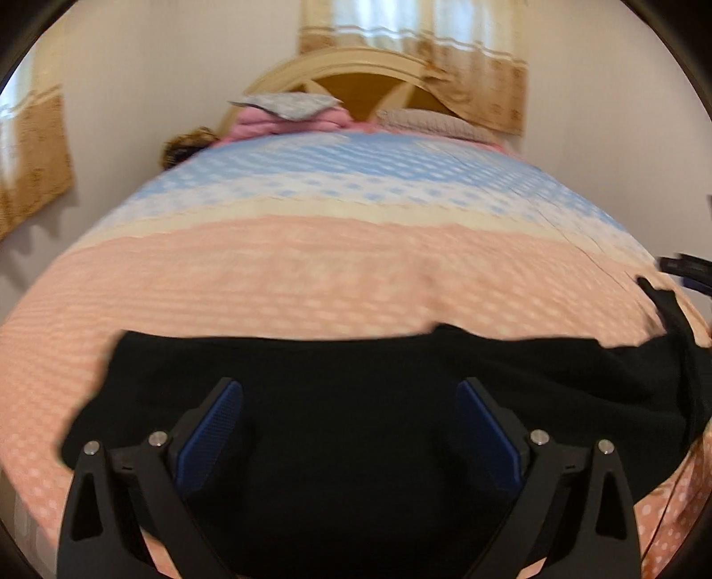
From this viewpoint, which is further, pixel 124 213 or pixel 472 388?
pixel 124 213

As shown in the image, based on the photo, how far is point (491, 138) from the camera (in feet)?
4.32

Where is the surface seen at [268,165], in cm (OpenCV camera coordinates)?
(-19.0, -32.9, 57.4)

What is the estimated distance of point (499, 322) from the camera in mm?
193

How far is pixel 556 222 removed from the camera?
392 mm

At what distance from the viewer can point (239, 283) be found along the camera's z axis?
0.803ft

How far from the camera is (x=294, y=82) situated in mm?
1193

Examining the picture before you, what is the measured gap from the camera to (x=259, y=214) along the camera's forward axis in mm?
357

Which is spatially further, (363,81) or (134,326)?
(363,81)

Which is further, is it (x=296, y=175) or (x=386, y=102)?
(x=386, y=102)

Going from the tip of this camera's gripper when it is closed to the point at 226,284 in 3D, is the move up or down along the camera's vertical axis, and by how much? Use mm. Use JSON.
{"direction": "up", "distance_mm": 53}

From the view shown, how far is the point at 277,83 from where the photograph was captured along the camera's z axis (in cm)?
118.9

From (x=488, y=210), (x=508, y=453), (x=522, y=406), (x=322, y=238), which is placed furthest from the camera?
(x=488, y=210)

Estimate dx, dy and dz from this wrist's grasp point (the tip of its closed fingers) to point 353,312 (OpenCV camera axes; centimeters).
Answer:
(0.5, -2.8, 8.6)

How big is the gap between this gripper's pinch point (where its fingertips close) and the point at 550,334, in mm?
170

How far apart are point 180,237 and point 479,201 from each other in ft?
1.57

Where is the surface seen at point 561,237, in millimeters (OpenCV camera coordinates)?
(358, -111, 341)

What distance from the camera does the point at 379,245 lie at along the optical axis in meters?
0.29

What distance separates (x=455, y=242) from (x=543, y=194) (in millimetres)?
498

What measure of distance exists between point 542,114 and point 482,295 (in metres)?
2.02

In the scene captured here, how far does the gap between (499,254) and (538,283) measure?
64mm

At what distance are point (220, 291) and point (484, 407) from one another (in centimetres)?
23.1

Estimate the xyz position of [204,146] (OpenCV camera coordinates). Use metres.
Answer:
(-0.794, -0.869, 1.175)

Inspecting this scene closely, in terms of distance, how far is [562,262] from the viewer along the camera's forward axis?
0.26 meters

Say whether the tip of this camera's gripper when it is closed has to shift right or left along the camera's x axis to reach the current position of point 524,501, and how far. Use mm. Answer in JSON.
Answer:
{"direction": "right", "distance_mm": 41}

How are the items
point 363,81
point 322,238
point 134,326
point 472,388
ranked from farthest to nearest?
1. point 363,81
2. point 322,238
3. point 134,326
4. point 472,388

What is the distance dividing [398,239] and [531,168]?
0.99 metres
